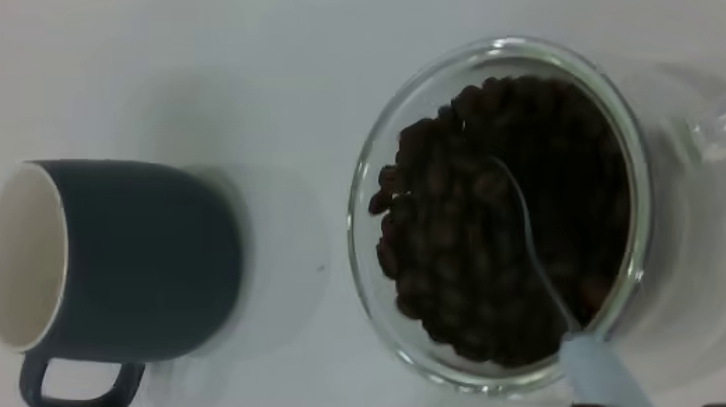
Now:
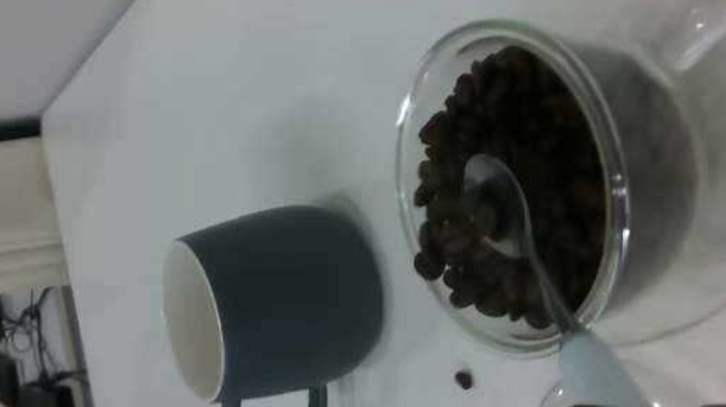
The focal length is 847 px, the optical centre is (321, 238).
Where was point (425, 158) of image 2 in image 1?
[392, 163]
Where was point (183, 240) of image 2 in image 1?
[39, 164]
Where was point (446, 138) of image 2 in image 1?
[427, 148]
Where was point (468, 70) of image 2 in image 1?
[478, 84]
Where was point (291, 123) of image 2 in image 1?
[186, 80]
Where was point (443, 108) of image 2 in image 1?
[433, 115]
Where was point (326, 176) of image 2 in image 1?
[211, 147]
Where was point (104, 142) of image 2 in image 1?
out of view
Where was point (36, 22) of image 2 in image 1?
out of view
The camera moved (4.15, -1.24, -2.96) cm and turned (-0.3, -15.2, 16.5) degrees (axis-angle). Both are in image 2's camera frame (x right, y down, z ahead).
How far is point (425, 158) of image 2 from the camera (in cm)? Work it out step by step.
Match in image 1: (392, 163)
Lens distortion: small
Without the rotation = (392, 163) rotated by (0.3, 15.2, -16.5) degrees = (599, 103)
Shift in x = 599 − 425 = 174 px
Pixels from centre = 599 − 321 = 278 px
Depth = (focal length × move right − pixels from centre × move ahead) / shift = (847 × 4.15 − 278 × (-2.96)) / 174 = (3515.05 − (-822.88)) / 174 = 4337.93 / 174 = 24.9 cm
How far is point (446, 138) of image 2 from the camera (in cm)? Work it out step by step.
Match in image 1: (427, 148)
Lens distortion: small
Without the rotation = (427, 148) rotated by (0.3, 15.2, -16.5) degrees = (632, 75)
Shift in x = 632 − 446 = 186 px
Pixels from centre = 632 − 321 = 311 px
Depth = (focal length × move right − pixels from centre × move ahead) / shift = (847 × 4.15 − 311 × (-2.96)) / 186 = (3515.05 − (-920.56)) / 186 = 4435.61 / 186 = 23.8 cm
